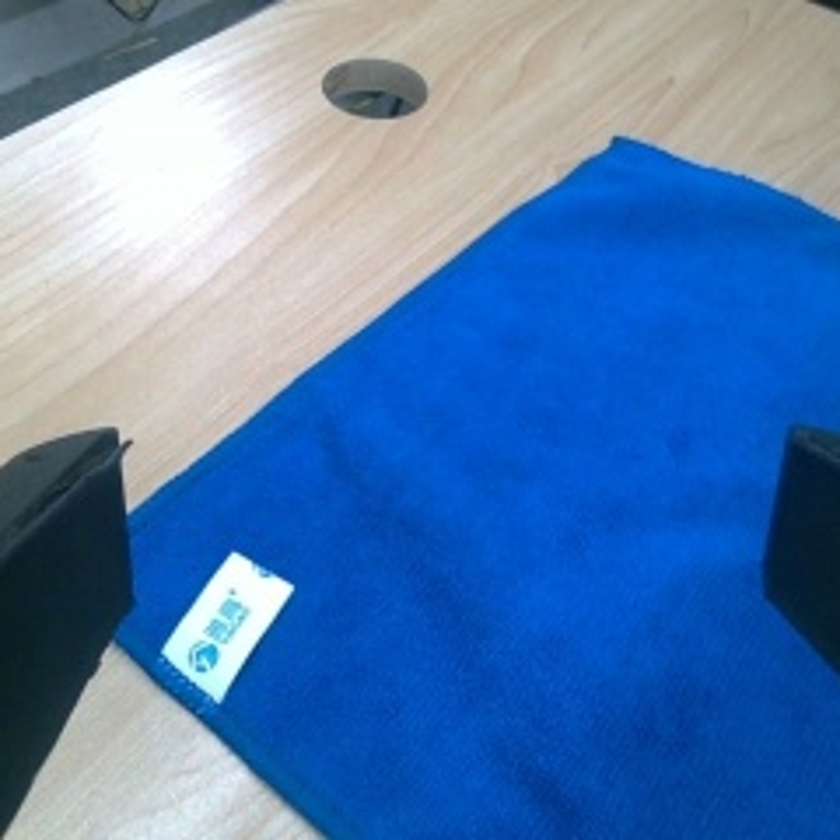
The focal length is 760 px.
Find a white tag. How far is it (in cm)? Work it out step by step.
Pixel: (222, 628)
Opposite edges: (190, 677), (261, 569)
Size in pixels = √((261 - 190)² + (677 - 569)²) = 129 px
True size ≈ 3.3 cm
Distance = focal length × true size / size in pixels = 760 × 3.3 / 129 = 19.4 cm
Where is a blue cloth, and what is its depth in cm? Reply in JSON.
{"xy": [530, 673], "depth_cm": 19.7}
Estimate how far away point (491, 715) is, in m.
0.191
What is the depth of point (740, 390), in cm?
25.8
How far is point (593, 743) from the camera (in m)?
0.188
